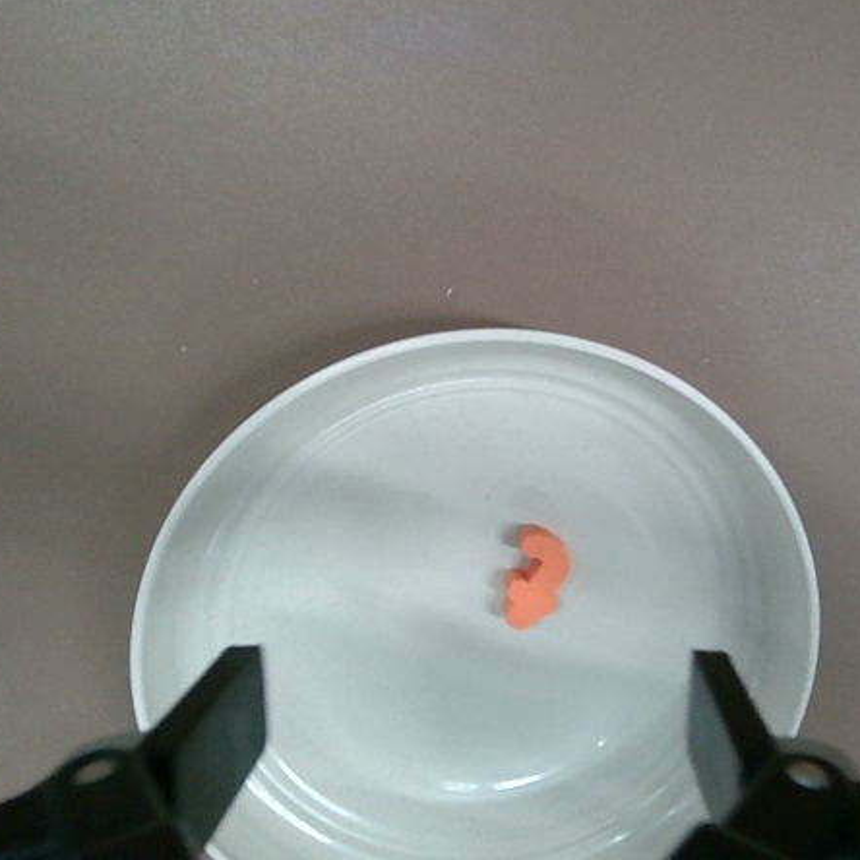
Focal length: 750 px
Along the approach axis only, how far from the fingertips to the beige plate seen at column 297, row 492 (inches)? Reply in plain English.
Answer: Projected onto the approach axis, the distance from the fingertips to the beige plate seen at column 297, row 492 comes to 2.2 inches.
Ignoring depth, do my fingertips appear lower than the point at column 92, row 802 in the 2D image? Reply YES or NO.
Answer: NO.
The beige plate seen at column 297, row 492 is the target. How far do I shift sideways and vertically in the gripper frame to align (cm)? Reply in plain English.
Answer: The sideways and vertical offset from the gripper's axis to the beige plate seen at column 297, row 492 is 5.7 centimeters left and 2.6 centimeters up.
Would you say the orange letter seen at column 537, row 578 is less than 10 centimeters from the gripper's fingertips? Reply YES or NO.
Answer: YES
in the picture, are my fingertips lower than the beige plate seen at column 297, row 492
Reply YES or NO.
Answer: YES.
